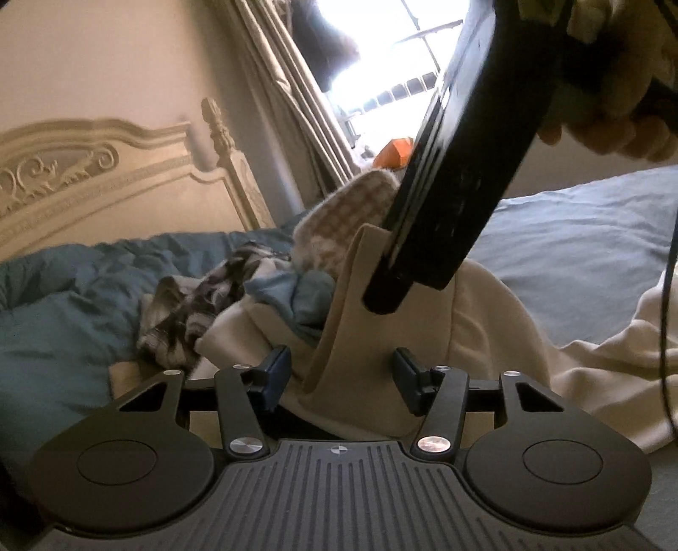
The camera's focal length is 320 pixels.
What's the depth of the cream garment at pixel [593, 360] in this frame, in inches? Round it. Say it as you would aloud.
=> Nine inches.
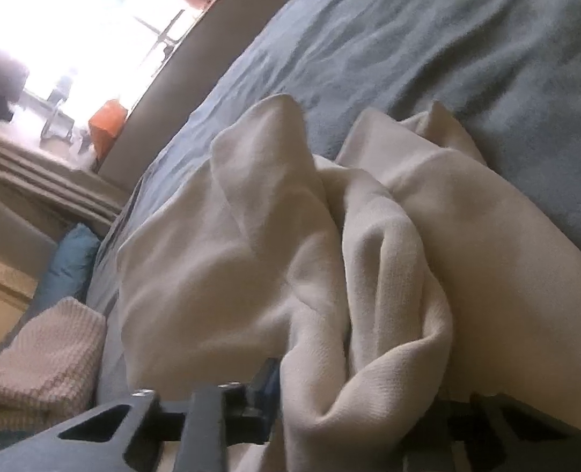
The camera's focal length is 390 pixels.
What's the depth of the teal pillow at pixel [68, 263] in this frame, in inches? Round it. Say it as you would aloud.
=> Forty-six inches.
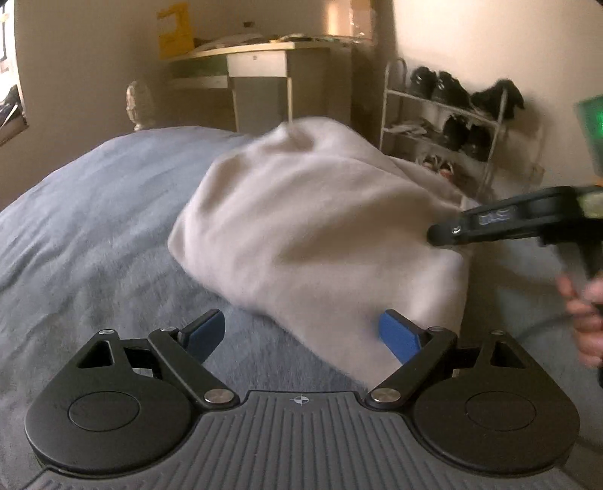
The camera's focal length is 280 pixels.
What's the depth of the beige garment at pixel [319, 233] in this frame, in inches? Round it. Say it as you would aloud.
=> Eight inches.
